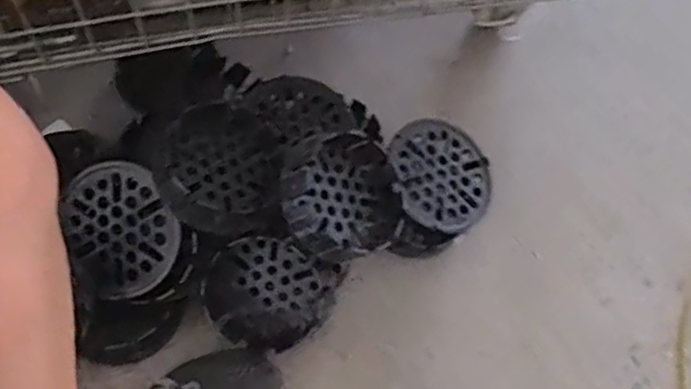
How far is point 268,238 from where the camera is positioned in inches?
26.37

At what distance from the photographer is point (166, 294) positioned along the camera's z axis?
0.650 meters

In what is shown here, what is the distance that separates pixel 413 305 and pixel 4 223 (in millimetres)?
507

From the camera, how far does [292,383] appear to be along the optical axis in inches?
26.86

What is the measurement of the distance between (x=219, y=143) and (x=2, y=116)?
0.376m

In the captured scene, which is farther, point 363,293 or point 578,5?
point 578,5

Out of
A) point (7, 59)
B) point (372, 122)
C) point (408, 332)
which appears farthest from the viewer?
point (372, 122)

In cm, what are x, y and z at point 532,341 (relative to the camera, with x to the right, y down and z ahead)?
(20.6, 16.2, 72.2)

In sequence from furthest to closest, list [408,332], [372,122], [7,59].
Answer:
[372,122] → [408,332] → [7,59]

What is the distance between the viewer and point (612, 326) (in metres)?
0.728

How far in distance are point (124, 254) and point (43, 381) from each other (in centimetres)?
27.1

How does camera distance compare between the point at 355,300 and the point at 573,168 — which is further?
the point at 573,168

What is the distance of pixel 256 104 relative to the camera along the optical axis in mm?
724

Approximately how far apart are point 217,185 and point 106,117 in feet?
0.914

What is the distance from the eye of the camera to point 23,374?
1.203 ft

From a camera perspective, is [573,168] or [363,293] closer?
[363,293]

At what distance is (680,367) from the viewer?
71.5 centimetres

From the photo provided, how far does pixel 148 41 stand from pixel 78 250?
22.5cm

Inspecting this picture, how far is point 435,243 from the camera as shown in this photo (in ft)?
2.465

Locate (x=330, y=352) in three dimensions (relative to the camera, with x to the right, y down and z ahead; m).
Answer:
(-0.016, 0.170, 0.704)

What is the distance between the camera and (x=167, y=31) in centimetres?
67.0

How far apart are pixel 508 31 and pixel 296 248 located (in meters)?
0.436

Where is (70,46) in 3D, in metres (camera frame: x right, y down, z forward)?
(-0.272, -0.146, 0.648)
